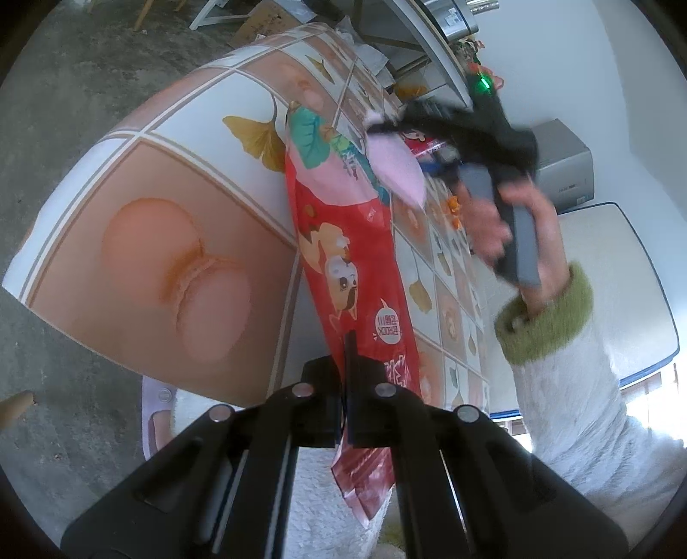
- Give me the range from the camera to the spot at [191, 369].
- Approximately 7.2 centimeters.
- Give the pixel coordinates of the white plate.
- I can't see the white plate here.
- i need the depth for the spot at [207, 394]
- Approximately 7.4 centimeters.
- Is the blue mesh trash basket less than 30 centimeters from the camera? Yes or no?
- I don't see any blue mesh trash basket in this image.
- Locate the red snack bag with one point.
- [351, 259]
